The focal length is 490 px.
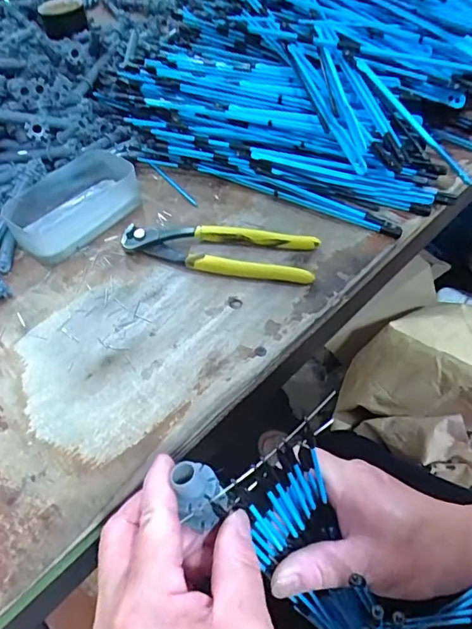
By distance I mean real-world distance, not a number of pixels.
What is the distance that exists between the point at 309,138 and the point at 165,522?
1.183 ft

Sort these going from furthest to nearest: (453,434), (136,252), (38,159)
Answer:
(453,434) → (38,159) → (136,252)

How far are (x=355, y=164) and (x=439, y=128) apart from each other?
134 mm

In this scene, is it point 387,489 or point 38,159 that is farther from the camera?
point 38,159

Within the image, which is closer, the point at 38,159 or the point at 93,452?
the point at 93,452

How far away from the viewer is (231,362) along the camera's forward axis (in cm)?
35.1

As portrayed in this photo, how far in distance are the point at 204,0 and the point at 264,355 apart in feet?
1.466

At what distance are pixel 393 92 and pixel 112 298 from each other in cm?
31.0

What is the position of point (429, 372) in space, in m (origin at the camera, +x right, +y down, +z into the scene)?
(0.266, 0.079, 0.670)

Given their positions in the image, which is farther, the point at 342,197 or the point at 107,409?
the point at 342,197

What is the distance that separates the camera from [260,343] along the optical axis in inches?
14.20

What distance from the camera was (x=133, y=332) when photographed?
0.378 metres

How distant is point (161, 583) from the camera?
0.613ft

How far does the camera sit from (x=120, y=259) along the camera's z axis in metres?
0.430

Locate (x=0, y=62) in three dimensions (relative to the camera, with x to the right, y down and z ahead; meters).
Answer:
(-0.253, -0.271, 0.525)

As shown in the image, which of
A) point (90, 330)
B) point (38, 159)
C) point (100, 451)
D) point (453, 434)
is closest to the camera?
point (100, 451)

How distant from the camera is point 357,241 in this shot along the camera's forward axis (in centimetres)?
42.4

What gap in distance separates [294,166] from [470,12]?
19.8 centimetres

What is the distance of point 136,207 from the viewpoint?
46.7cm

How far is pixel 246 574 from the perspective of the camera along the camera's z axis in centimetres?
20.6

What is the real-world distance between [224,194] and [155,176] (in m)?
0.078

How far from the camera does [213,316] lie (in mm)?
381

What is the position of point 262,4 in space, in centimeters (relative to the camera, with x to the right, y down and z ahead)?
(2.7, -32.4, 51.0)
